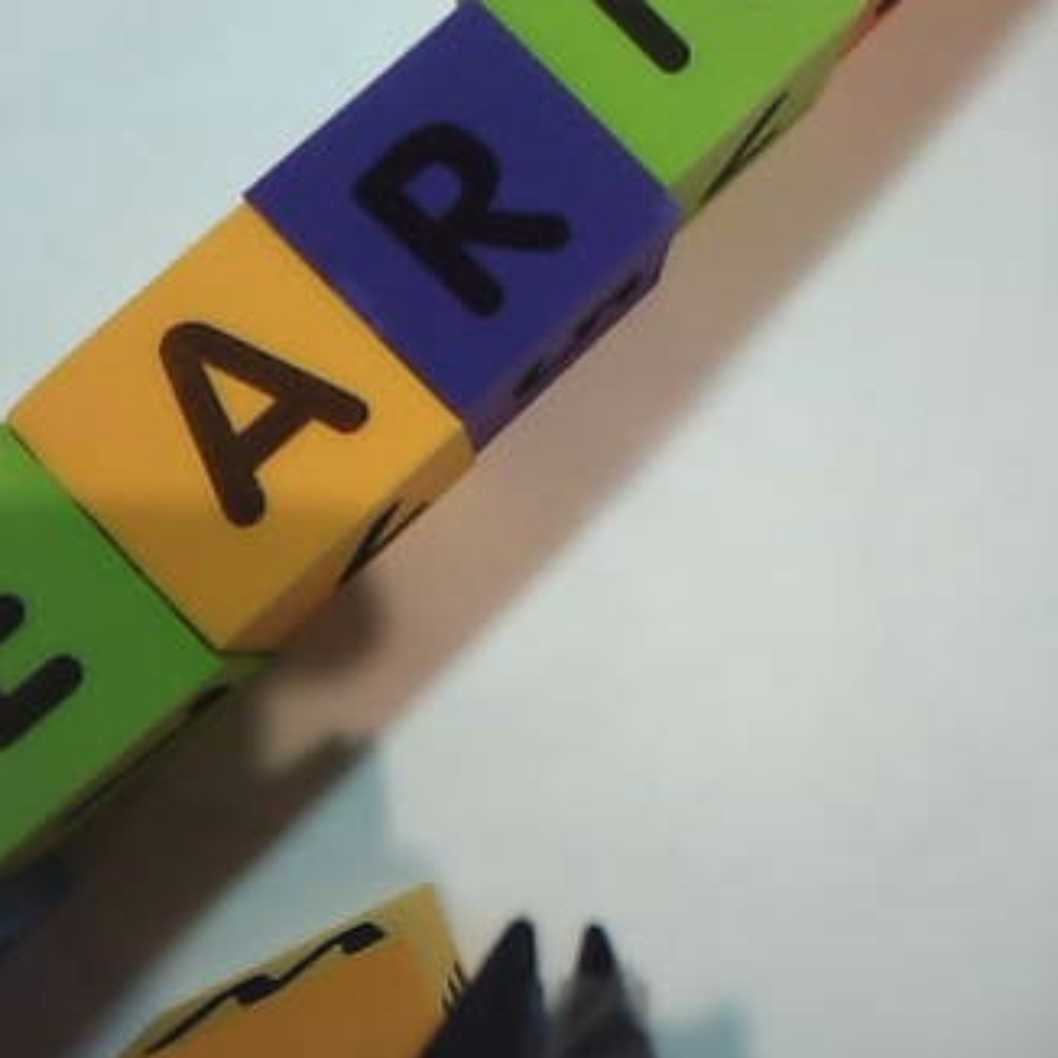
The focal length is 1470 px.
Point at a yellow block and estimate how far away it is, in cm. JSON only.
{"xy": [238, 430], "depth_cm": 20.5}
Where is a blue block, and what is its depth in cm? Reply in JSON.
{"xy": [468, 209], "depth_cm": 21.5}
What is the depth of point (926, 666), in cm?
28.4
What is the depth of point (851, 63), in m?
0.303
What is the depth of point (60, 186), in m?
0.280
